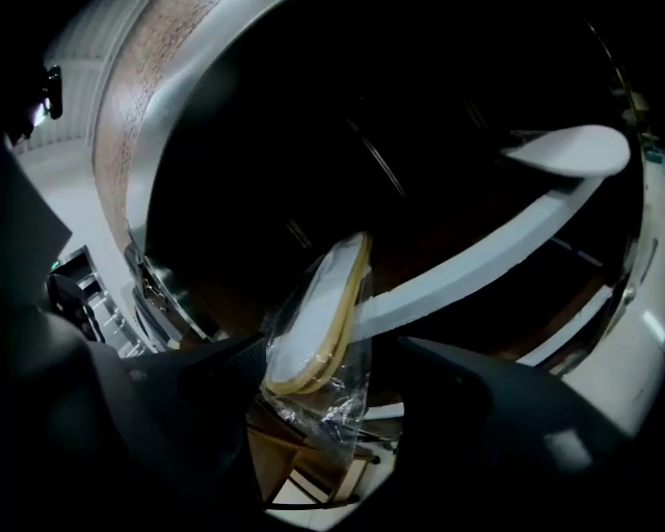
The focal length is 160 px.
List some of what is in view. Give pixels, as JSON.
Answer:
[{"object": "slipper", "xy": [312, 312]}]

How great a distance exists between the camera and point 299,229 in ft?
1.780
